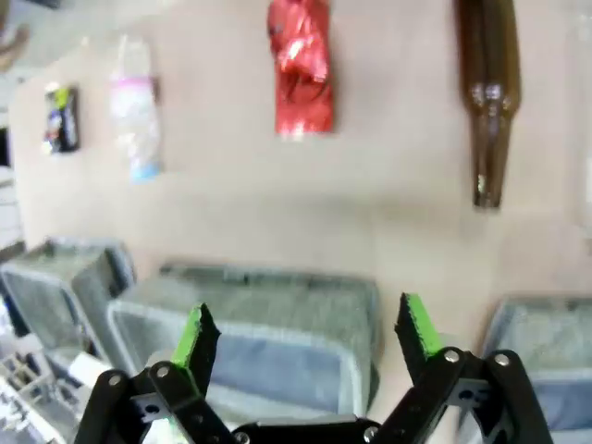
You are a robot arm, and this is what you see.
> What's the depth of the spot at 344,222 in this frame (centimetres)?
32.5 cm
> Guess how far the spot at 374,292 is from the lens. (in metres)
0.327 m
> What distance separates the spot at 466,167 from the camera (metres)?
0.269 m
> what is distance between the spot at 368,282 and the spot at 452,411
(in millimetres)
209 mm
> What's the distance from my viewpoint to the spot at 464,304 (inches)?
11.9 in
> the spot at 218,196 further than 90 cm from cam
No
